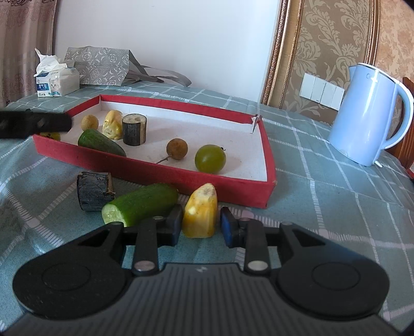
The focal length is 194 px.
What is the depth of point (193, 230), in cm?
12.5
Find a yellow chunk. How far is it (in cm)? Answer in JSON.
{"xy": [201, 215], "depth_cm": 12.3}
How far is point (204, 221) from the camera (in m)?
0.12
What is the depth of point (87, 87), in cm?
52.4
